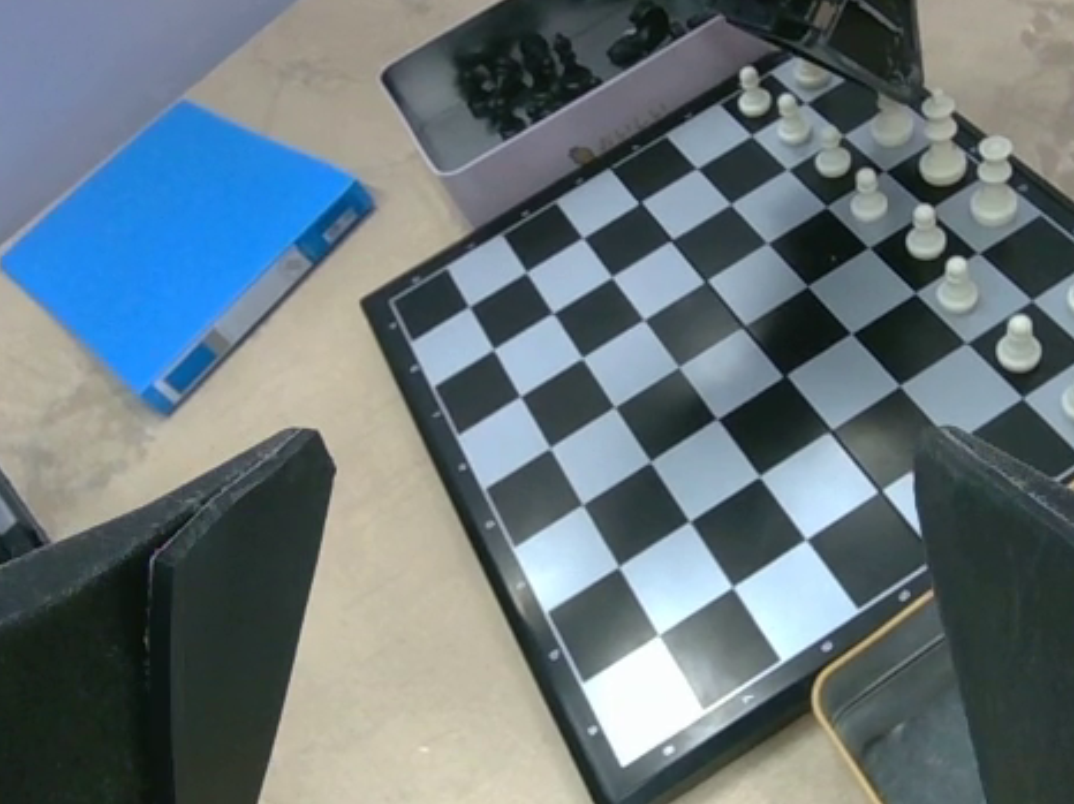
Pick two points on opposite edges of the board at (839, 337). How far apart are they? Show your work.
True span ≈ 27.9 cm
Edge pixels: (485, 569), (1058, 195)
Span in pixels = sqrt((1058 - 485)^2 + (569 - 195)^2) = 684 px
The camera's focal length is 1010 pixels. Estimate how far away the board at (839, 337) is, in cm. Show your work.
Depth = focal length * true span / span in pixels = 1010 * 27.9 / 684 = 41.2 cm
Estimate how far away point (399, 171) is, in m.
0.572
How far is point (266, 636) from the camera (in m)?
0.123
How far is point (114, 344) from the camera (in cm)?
53.4
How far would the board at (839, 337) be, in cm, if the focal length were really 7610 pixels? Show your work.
Depth = focal length * true span / span in pixels = 7610 * 27.9 / 684 = 310.4 cm
